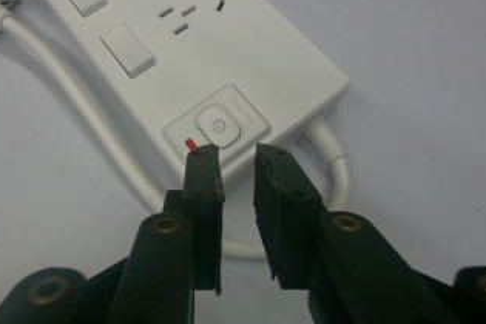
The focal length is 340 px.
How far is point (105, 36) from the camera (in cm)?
15.8
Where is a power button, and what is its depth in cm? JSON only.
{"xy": [219, 127], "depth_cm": 13.6}
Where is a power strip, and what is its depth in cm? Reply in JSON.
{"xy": [219, 76], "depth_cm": 14.6}
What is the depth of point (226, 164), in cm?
13.3
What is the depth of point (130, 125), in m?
0.17
